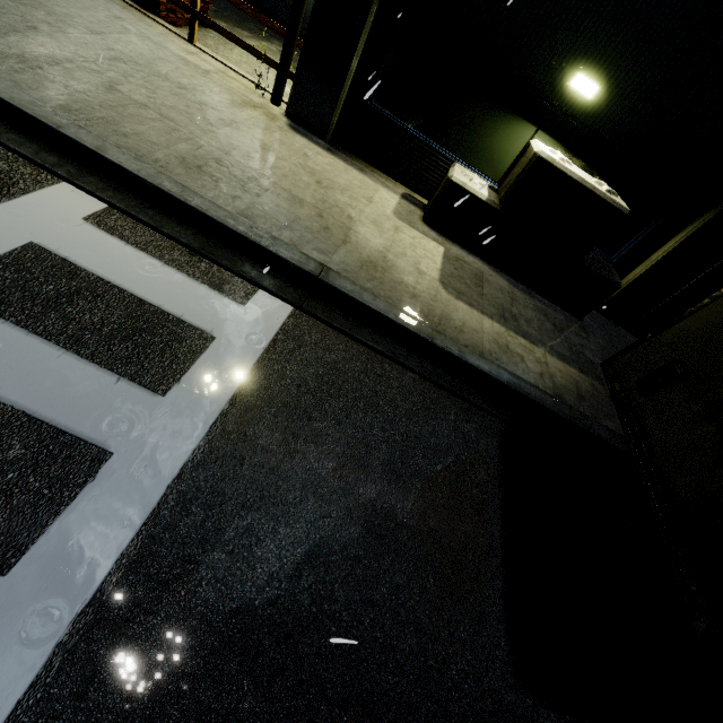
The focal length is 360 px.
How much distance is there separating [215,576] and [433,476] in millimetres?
2195

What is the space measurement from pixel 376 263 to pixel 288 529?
3.83 meters

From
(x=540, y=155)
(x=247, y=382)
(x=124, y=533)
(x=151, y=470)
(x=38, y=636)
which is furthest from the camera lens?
(x=540, y=155)

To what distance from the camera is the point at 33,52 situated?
15.8 ft

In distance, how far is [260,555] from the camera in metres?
2.64

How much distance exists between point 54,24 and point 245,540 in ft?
26.5

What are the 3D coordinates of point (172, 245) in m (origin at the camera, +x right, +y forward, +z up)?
(-2.17, 4.15, 1.33)

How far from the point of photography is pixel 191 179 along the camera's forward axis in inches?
183

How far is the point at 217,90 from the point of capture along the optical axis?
21.8 feet

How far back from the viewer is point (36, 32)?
5168mm

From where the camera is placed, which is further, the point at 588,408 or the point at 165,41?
the point at 165,41

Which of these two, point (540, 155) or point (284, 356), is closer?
point (284, 356)

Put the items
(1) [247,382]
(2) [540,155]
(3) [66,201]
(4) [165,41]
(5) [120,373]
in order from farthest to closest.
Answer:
(4) [165,41] > (2) [540,155] > (3) [66,201] > (1) [247,382] > (5) [120,373]

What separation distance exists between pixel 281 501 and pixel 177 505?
0.76 metres

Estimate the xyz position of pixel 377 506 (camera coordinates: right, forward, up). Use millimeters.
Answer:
(149, 3281, -1318)

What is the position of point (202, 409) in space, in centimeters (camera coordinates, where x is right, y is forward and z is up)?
(-137, 312, -41)

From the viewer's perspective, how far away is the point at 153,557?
93.2 inches

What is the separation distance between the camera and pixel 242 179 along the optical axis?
17.0 feet

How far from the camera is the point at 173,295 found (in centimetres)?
373

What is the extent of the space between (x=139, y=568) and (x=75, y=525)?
489 millimetres

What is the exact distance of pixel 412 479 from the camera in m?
3.63

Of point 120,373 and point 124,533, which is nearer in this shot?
point 124,533

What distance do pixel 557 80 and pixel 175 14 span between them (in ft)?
26.8
